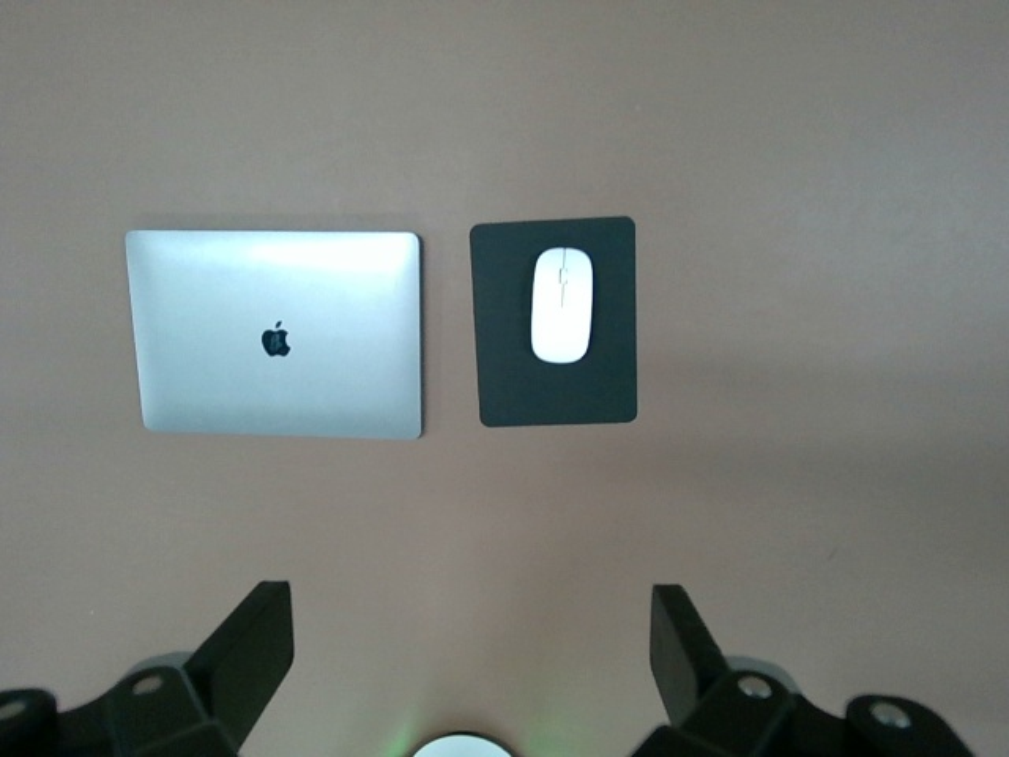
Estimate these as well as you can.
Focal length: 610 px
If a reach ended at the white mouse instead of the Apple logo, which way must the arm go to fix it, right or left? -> left
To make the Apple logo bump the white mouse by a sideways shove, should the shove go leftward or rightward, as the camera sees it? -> rightward
